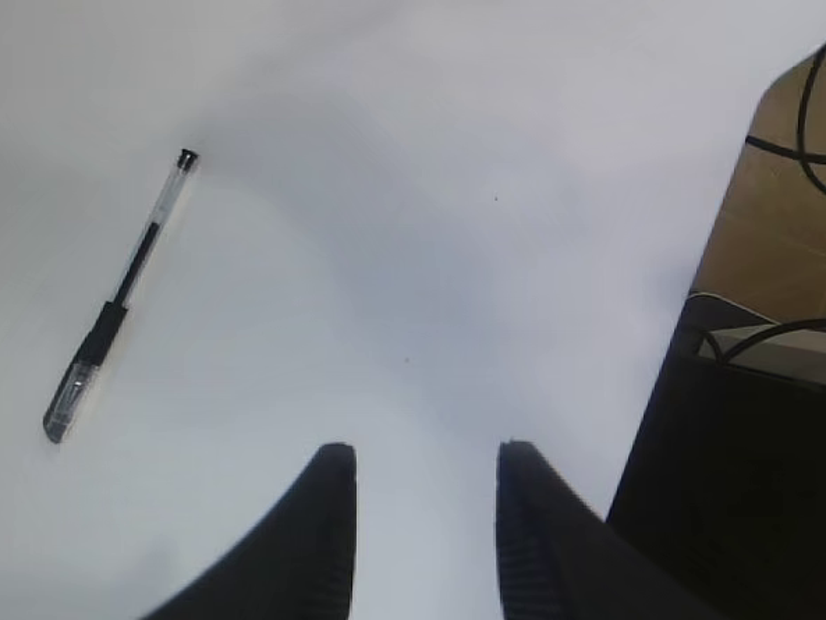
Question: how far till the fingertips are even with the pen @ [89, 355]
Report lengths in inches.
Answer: 7.4 inches

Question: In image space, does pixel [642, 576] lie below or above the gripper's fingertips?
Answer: below

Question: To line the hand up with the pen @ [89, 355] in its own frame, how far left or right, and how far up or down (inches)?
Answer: 6.1 inches left, 2.4 inches down

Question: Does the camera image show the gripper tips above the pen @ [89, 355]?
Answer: no

